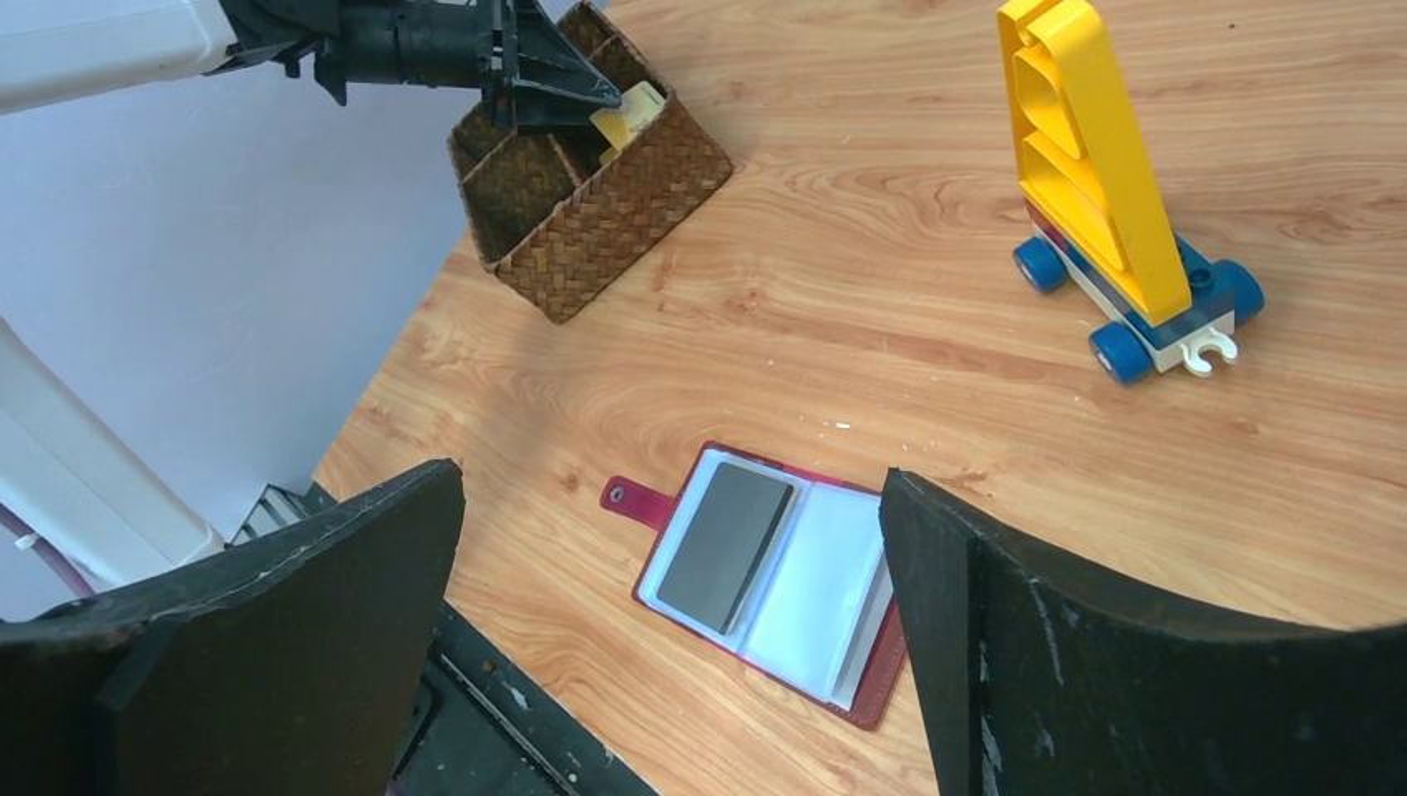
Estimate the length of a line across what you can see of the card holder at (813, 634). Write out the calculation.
Real size ≈ 10.1 cm
Edge pixels: (718, 646), (815, 474)
Size in the image = sqrt((815 - 718)^2 + (646 - 474)^2) = 197 px
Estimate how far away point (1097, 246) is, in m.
0.28
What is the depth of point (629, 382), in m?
0.50
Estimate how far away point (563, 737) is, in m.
0.40
